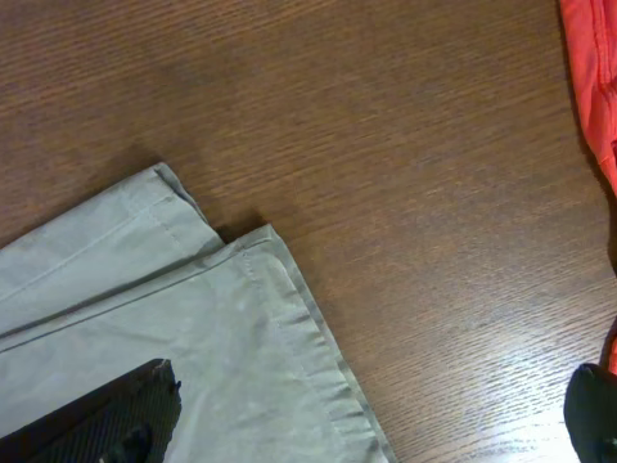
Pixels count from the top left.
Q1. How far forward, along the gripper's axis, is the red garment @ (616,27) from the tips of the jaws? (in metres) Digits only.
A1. 0.178

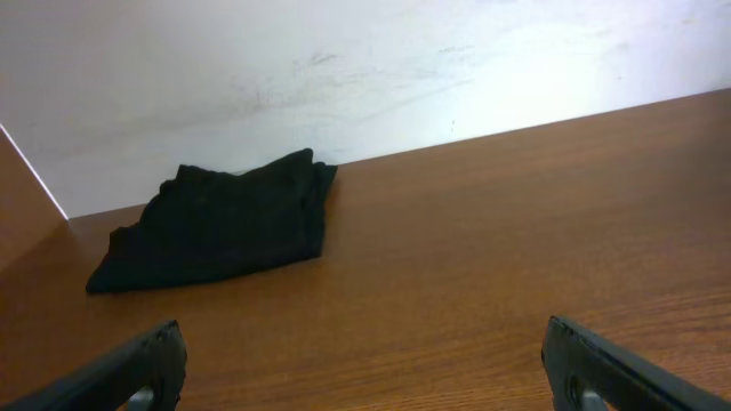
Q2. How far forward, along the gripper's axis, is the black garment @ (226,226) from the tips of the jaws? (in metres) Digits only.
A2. 0.351

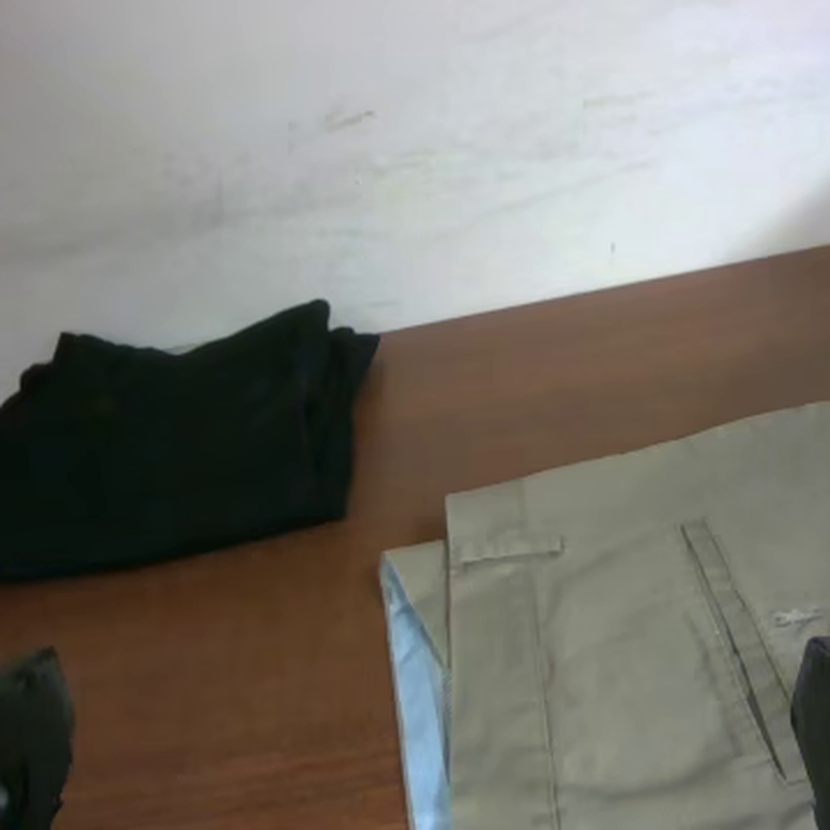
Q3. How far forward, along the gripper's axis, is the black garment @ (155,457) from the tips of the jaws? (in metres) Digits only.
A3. 0.352

